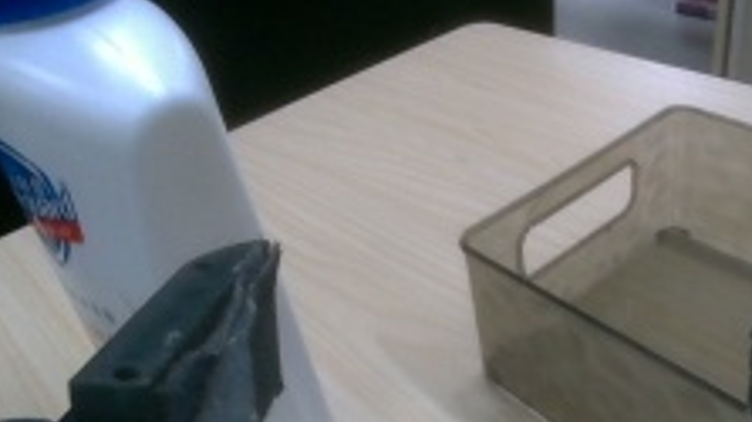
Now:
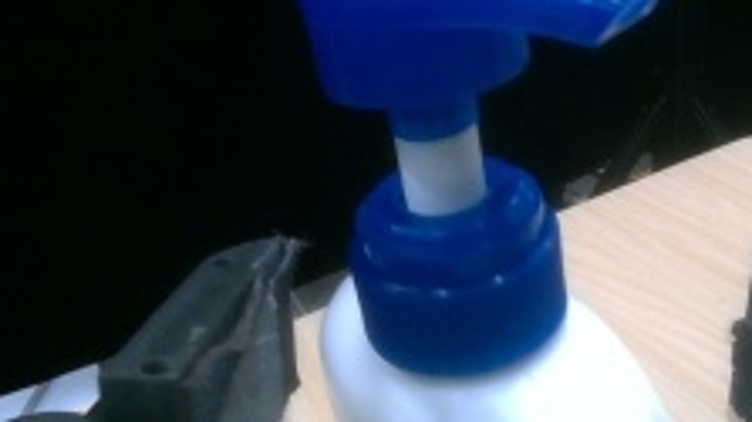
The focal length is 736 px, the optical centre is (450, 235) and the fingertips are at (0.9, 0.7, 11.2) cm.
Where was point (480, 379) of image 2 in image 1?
[45, 24]
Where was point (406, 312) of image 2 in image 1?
out of view
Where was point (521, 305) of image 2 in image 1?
out of view
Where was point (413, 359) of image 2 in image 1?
out of view
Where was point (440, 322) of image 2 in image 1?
out of view
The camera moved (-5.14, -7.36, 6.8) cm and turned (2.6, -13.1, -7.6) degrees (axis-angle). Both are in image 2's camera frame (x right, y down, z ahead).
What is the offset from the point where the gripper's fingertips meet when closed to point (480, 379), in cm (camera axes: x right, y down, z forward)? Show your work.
Match in image 1: (45, 24)
Lens distortion: small
Without the rotation = (45, 24) rotated by (-2.6, 13.1, 7.6) degrees = (271, 40)
Parallax in y = 40 - 379 = -339 px
Pixels from centre = 40 - 235 = -195 px
Depth = (focal length · move down - pixels from centre · move ahead) / parallax = (736 · (-7.36) - (-195) · 6.8) / (-339) = (-5416.96 - (-1326)) / (-339) = -4090.96 / (-339) = 12.1 cm
Right of the camera = (x - centre x) · depth / focal length = (480 - 450) · 12.1 / 736 = 0.5 cm
Down from the camera = (y - centre y) · depth / focal length = (379 - 235) · 12.1 / 736 = 2.4 cm
Offset = (right, down, depth) - fingertips = (0.5, 2.4, 12.1) - (0.9, 0.7, 11.2) = (-0.4, 1.7, 0.9) cm
Would closing now pinch that exact spot? no
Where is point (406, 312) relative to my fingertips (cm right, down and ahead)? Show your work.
Match in image 1: out of view, so can't triangulate
Depth ≈ 11.5 cm
Right of the camera = (x - centre x) · depth / focal length = (406 - 450) · 11.5 / 736 = -0.7 cm
Down from the camera = (y - centre y) · depth / focal length = (312 - 235) · 11.5 / 736 = 1.2 cm
Offset = (right, down, depth) - fingertips = (-0.7, 1.2, 11.5) - (0.9, 0.7, 11.2) = (-1.6, 0.5, 0.3) cm
Would closing now pinch that exact spot? yes
